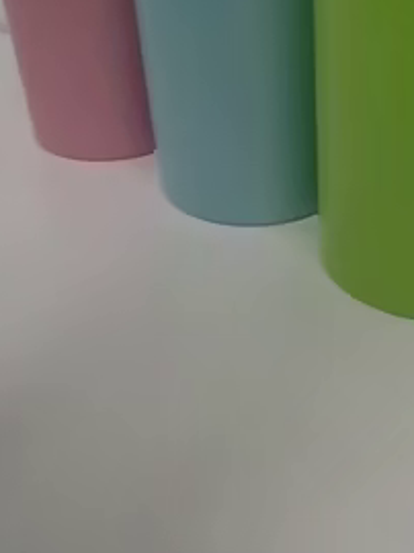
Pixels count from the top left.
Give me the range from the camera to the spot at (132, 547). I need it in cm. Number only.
37.3
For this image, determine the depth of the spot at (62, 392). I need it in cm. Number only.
46.1
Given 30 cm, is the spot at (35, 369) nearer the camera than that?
No
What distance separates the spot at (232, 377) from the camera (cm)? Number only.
46.0
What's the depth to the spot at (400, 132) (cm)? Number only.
42.3
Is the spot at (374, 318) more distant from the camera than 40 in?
No
